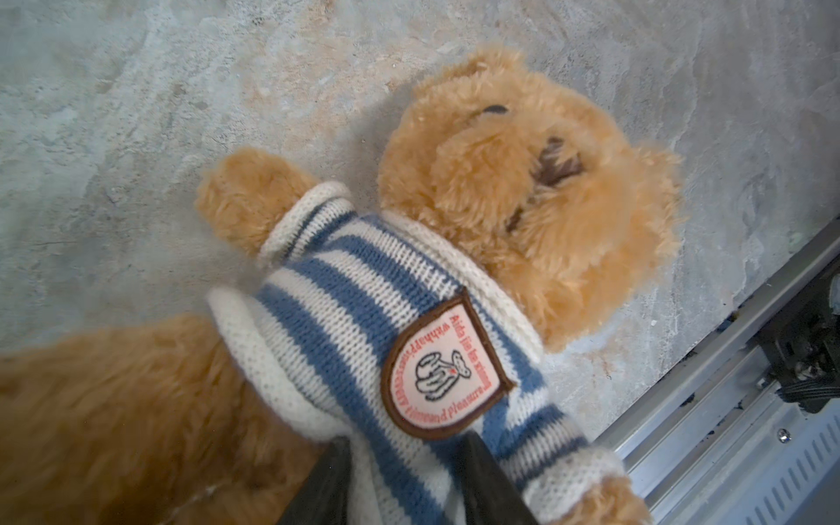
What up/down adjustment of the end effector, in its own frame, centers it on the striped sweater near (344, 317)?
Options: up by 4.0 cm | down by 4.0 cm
up by 4.0 cm
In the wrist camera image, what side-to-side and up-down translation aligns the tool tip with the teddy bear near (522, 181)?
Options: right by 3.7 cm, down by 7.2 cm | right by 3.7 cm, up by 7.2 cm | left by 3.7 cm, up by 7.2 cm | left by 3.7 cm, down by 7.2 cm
right by 3.7 cm, up by 7.2 cm
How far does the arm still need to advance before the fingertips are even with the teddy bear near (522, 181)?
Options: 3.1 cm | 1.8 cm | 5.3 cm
3.1 cm
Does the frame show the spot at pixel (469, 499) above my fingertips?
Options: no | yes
no
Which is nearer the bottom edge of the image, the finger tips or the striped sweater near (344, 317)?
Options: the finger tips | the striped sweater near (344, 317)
the finger tips
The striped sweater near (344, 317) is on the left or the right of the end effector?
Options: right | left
left
